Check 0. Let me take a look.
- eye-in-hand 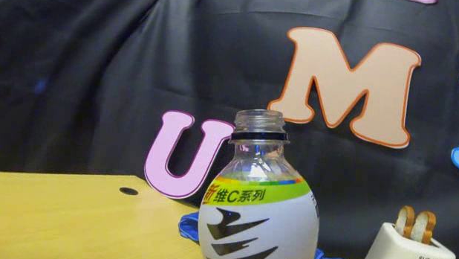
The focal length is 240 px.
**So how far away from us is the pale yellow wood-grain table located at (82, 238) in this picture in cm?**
~31.9 centimeters

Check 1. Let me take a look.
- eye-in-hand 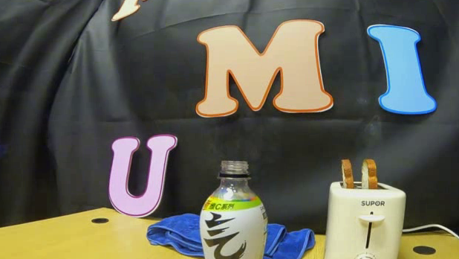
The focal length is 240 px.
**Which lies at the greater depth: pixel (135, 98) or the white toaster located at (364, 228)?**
pixel (135, 98)

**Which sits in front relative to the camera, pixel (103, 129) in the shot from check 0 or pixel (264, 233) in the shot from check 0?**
pixel (264, 233) in the shot from check 0

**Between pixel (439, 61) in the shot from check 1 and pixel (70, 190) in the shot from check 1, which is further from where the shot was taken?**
pixel (70, 190) in the shot from check 1

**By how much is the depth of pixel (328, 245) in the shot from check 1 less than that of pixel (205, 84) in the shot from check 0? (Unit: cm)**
48.7 centimeters

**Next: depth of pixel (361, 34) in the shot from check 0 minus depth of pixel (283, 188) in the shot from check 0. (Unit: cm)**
~45.9 centimeters

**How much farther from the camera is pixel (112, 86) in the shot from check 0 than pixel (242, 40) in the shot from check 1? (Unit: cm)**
22.2 centimeters

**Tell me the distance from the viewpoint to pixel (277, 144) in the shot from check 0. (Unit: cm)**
~12.2 centimeters

